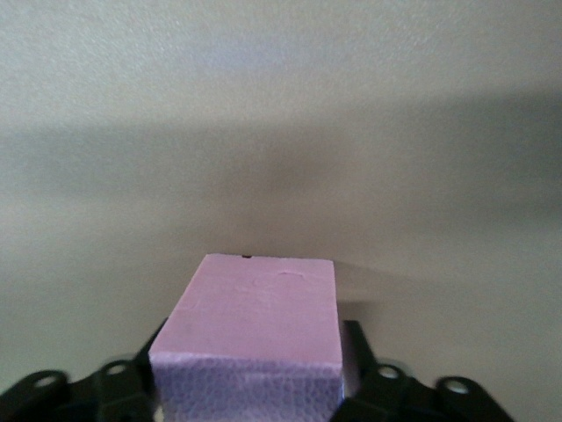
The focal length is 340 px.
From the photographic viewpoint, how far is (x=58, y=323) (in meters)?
0.18

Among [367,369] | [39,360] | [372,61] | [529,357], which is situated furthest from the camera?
[39,360]

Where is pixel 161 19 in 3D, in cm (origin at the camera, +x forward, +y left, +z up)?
(12.5, 4.5, 7.2)

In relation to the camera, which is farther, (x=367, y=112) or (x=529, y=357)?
(x=529, y=357)

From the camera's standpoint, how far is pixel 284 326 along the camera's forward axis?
11.3 cm

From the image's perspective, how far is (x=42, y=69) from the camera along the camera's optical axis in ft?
0.44

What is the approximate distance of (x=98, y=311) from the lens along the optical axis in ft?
0.58

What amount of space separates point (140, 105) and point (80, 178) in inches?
1.76

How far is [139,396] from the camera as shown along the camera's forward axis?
8.8 centimetres

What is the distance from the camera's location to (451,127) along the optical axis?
131 millimetres

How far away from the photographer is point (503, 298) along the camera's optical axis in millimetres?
156

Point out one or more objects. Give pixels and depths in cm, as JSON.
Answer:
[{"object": "pale pink block", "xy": [250, 330], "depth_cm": 11.0}]

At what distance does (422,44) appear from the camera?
122 millimetres

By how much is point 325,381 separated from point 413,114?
10.0 centimetres

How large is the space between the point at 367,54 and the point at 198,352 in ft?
0.38

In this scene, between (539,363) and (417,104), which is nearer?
(417,104)

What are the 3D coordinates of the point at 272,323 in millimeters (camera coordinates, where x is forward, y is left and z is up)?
(114, 4, -37)

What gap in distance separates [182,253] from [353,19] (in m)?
0.12
